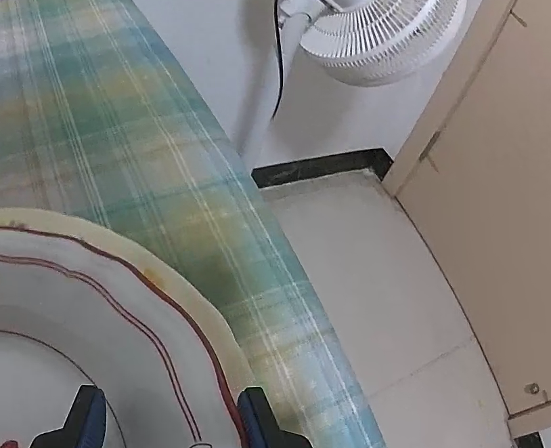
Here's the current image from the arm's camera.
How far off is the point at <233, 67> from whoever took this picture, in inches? 31
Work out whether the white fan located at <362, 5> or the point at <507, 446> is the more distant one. point at <507, 446>
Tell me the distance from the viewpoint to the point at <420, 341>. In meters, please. 1.08
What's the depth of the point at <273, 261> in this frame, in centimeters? 21
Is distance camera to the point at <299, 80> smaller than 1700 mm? Yes
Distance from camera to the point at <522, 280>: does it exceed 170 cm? No
